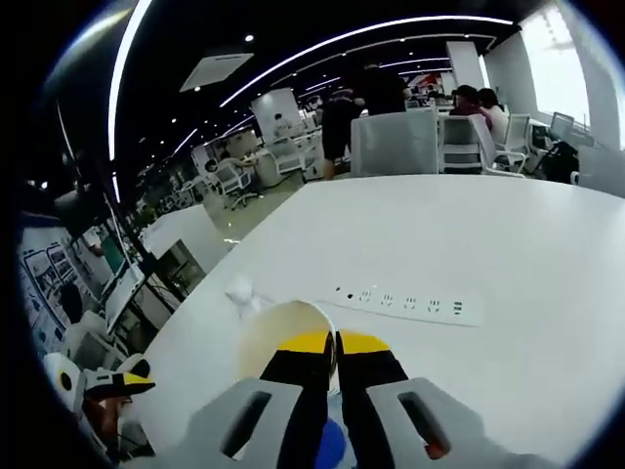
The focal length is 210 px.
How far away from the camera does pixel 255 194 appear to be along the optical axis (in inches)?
149.74

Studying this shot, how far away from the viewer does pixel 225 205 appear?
3953 mm

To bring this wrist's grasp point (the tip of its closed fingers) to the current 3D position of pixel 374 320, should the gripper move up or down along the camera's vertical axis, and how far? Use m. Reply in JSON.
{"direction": "down", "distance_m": 0.086}

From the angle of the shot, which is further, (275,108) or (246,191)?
(275,108)

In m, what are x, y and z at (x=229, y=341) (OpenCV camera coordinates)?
(-0.220, 0.223, 0.367)

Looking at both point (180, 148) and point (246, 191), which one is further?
point (180, 148)

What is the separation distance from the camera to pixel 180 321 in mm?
451

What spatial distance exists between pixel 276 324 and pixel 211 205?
214.54 inches

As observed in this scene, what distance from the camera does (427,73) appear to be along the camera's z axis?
3675mm

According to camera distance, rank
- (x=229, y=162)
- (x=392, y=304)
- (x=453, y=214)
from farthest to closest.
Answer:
(x=229, y=162) > (x=453, y=214) > (x=392, y=304)

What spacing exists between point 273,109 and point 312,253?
17.571 ft

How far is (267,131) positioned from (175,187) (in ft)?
9.912

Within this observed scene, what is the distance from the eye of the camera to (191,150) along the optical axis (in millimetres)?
4416

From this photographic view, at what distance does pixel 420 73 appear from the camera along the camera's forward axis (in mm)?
3758

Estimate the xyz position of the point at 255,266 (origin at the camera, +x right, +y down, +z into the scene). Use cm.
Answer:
(-21.9, 8.1, 57.0)

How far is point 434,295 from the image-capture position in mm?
327

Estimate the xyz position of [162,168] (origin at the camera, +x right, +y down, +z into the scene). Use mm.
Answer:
(-4615, -1922, 4007)

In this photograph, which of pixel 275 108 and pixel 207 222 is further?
pixel 275 108

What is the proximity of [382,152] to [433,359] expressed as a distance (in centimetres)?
89.4

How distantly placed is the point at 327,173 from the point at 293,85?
3.683 metres

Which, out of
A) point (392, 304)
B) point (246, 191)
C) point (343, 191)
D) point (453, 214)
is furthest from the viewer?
point (246, 191)

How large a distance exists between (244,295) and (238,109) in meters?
5.946

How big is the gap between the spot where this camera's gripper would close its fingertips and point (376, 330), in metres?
0.218

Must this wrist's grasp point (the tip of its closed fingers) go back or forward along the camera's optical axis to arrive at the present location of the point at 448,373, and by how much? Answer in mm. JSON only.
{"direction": "forward", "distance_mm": 81}

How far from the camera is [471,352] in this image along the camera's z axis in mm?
218

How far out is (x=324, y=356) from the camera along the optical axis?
83 millimetres

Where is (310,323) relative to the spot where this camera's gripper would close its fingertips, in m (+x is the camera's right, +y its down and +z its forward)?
(-0.025, 0.001, 0.001)
